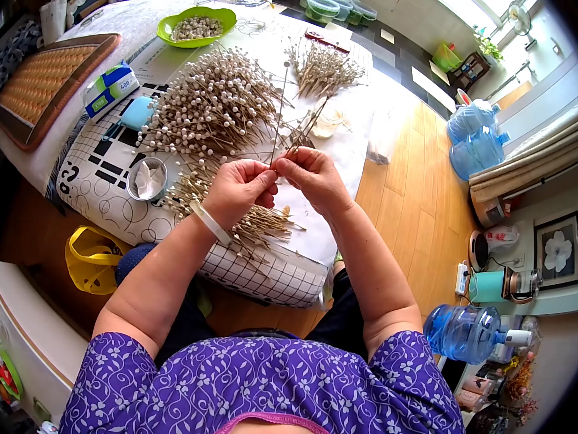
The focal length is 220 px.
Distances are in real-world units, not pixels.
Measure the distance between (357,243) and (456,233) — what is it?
1185 millimetres

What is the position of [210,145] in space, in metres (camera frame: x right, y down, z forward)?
(-0.151, -0.139, 0.396)

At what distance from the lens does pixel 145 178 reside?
12.99 inches

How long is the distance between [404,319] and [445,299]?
1014 mm

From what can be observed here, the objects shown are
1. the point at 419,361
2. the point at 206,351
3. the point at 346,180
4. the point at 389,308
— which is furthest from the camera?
the point at 346,180

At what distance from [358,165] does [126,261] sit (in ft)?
1.66

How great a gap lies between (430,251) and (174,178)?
113.4cm

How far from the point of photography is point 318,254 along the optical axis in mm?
412

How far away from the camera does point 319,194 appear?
0.29 meters

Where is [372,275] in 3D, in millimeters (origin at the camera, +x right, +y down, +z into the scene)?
(120, 83, 293)

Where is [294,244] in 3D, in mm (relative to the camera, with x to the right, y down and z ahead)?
(11, 51, 403)

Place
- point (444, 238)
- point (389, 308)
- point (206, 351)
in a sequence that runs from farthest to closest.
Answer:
point (444, 238) → point (389, 308) → point (206, 351)

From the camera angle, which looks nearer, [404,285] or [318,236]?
[404,285]

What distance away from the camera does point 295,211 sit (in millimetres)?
417

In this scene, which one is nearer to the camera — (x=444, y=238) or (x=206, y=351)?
(x=206, y=351)

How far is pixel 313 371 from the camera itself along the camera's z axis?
20.5cm

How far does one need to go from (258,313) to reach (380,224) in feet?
2.07

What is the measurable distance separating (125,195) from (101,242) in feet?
1.13

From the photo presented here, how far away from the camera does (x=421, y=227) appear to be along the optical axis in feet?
3.21

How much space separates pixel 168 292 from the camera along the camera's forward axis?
0.787 feet

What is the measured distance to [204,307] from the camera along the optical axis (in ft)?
2.18

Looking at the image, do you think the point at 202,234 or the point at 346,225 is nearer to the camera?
the point at 202,234

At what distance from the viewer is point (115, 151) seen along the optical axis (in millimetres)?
349
